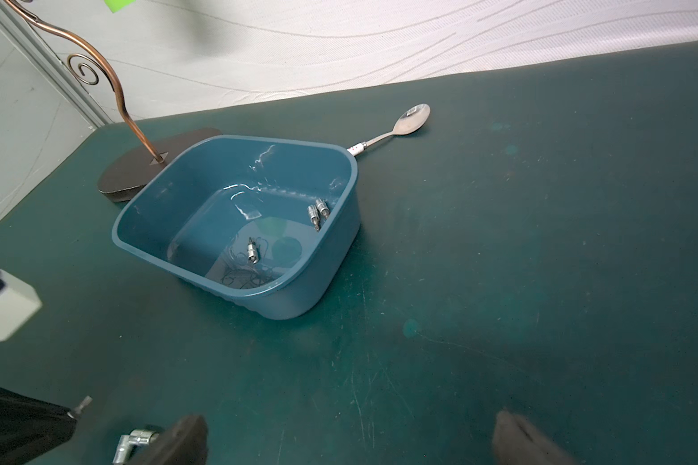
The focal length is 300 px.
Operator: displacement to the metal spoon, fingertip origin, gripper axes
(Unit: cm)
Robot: Right by 8.9 cm, then up by 6.9 cm, then forward by 36.4 cm
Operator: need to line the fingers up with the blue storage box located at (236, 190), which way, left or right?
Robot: Left
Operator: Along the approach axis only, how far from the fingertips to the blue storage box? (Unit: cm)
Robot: 32.9 cm
